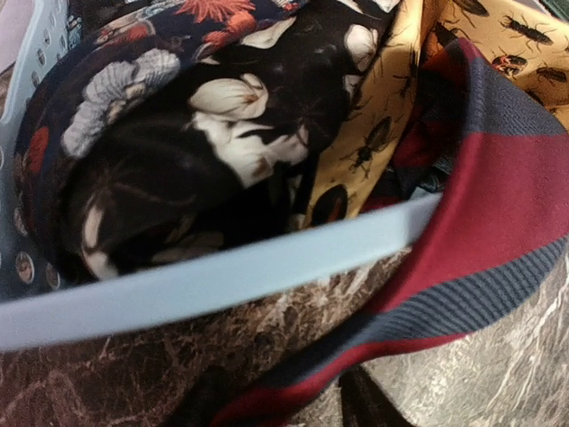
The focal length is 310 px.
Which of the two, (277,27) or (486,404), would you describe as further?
(486,404)

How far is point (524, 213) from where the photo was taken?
0.043m

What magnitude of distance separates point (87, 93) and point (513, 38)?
5.79 inches

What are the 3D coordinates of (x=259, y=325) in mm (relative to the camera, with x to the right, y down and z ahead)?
(-7, 42, 112)

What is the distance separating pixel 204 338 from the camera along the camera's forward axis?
0.350 feet

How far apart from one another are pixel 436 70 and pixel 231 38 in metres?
0.076

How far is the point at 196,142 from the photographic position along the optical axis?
0.060 metres

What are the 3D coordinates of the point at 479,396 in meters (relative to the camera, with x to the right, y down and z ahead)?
(0.103, 0.092, 0.112)

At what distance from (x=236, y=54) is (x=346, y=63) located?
3.8cm

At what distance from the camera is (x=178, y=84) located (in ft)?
0.193

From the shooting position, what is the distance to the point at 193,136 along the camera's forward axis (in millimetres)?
59

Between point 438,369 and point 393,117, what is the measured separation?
112 millimetres

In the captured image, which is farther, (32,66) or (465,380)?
(465,380)

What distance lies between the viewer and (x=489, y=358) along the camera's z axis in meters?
0.119

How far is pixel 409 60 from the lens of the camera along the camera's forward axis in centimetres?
10.1

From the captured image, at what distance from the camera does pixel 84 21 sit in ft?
0.385

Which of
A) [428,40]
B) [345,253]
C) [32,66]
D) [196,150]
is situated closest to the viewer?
[345,253]
